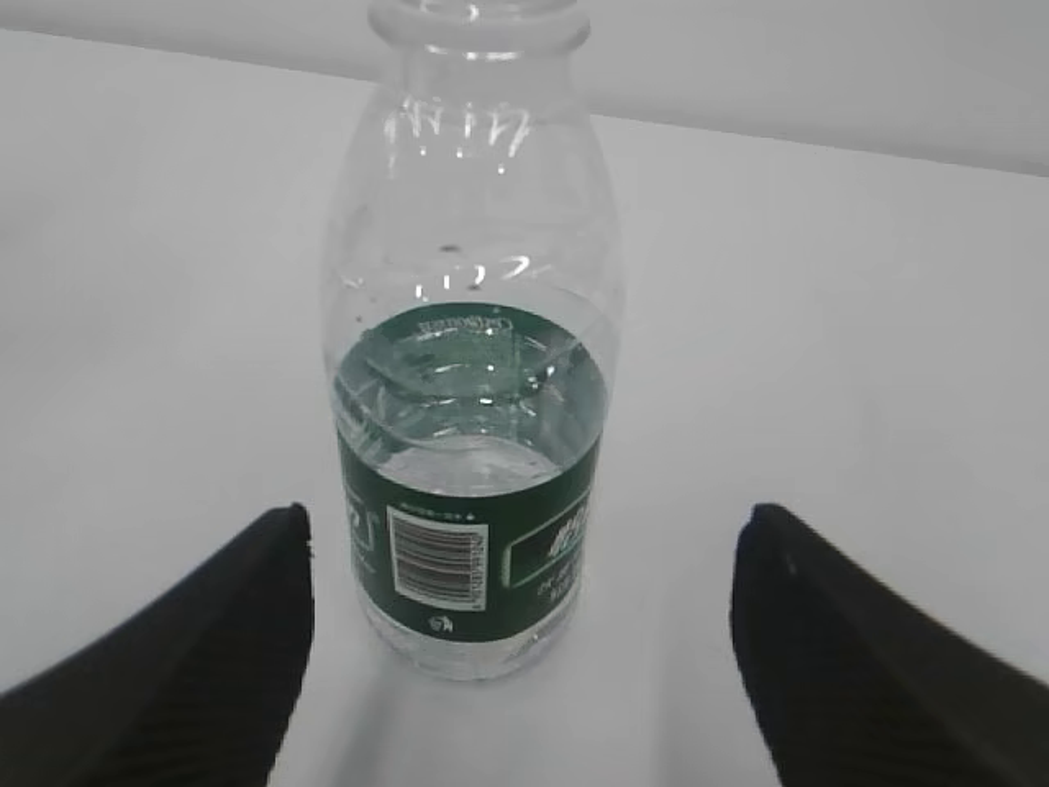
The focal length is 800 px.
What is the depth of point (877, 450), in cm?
26.9
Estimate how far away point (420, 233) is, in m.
0.354
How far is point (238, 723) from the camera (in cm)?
9.1
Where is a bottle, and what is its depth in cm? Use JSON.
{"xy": [471, 277], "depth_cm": 33.1}
